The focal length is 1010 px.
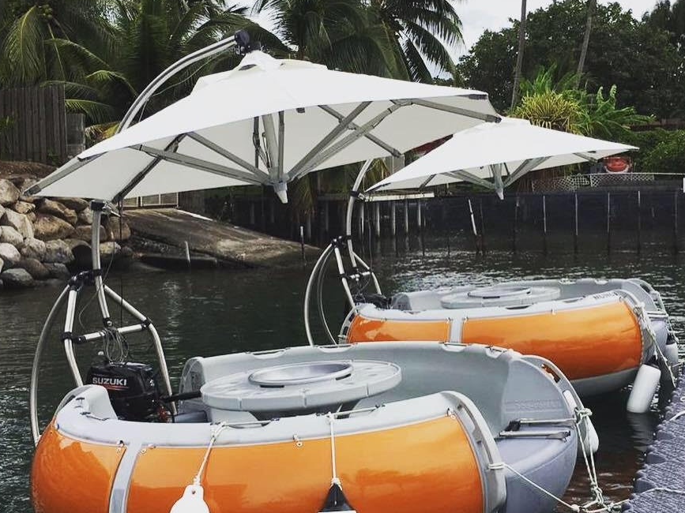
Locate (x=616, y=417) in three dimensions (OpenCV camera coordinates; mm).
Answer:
(2698, 1590, 9899)

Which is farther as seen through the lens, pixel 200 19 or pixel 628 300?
pixel 200 19

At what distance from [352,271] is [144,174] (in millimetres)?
4216

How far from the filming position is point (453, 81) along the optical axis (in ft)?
137

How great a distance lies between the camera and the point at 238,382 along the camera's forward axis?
259 inches

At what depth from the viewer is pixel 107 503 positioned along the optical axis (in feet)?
17.1

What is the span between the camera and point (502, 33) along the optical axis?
2301 inches

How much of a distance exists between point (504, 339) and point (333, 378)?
357 cm

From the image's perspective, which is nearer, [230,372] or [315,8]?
[230,372]

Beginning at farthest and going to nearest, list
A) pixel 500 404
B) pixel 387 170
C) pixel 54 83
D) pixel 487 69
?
pixel 487 69
pixel 387 170
pixel 54 83
pixel 500 404

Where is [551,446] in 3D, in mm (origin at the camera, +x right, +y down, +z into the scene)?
(1237, 1123, 5952)

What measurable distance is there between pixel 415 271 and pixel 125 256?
7834 millimetres

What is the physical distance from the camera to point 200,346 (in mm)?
15261

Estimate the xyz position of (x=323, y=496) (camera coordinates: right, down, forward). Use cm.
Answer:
(-9, 119, 500)

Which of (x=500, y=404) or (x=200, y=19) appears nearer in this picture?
(x=500, y=404)

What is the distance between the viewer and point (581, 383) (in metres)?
9.65

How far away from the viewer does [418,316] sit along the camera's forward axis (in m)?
9.78

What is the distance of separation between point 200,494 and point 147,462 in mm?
435

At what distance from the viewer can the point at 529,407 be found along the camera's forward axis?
6.83 meters

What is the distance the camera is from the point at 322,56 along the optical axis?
102 ft

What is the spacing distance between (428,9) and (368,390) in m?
32.2

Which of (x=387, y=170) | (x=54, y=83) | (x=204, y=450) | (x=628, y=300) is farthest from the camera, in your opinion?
(x=387, y=170)

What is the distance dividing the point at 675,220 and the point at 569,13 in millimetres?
28044
